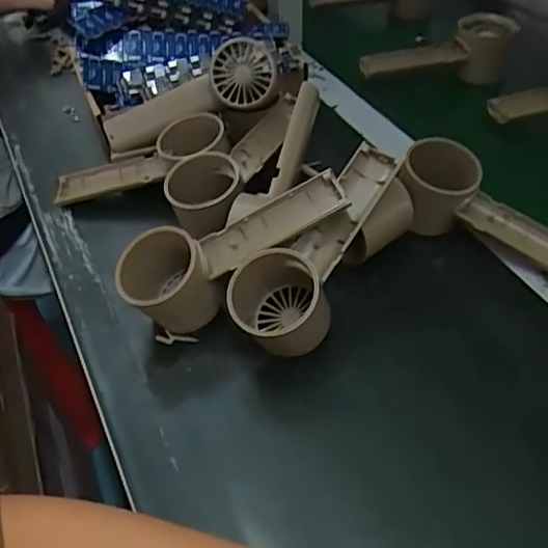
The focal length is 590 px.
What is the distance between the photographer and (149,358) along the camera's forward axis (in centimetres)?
40.7

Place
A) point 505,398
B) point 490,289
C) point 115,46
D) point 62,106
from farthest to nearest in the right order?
point 62,106, point 115,46, point 490,289, point 505,398

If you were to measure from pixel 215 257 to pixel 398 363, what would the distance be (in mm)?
142

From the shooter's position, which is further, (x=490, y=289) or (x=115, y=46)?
(x=115, y=46)

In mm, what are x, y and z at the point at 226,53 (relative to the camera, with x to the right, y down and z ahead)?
(-40, -186, 494)

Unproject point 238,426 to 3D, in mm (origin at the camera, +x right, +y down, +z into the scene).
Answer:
(-23, 96, 369)

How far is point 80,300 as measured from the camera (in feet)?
1.430

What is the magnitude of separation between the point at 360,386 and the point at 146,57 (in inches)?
14.98

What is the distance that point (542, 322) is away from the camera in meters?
0.410

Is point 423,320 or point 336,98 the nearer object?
point 423,320

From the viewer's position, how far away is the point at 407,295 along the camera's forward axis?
416 mm

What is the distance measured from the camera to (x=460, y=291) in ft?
1.399

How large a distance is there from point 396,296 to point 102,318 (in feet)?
0.689

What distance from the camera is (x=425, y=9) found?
0.779 metres

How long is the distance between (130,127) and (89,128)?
0.127 m

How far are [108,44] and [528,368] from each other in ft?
1.498

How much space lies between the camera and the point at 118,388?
380mm

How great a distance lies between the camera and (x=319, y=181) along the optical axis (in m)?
0.396

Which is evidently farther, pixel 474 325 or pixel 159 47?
pixel 159 47

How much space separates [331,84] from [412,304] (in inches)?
13.06

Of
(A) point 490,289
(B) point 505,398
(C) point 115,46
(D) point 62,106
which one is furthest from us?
(D) point 62,106

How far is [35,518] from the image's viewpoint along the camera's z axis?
0.285 m

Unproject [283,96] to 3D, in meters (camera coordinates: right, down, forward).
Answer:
(0.009, -0.159, 0.523)
